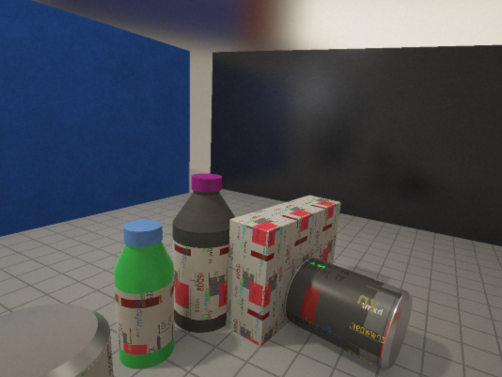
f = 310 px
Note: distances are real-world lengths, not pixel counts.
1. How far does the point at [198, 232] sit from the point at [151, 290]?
2.5 in
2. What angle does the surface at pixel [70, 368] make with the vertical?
45 deg
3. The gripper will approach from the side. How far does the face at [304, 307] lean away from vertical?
7 deg
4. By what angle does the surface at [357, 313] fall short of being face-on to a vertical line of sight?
57 deg
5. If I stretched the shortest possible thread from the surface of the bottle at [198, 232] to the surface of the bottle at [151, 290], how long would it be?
0.6 in
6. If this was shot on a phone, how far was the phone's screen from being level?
77 deg
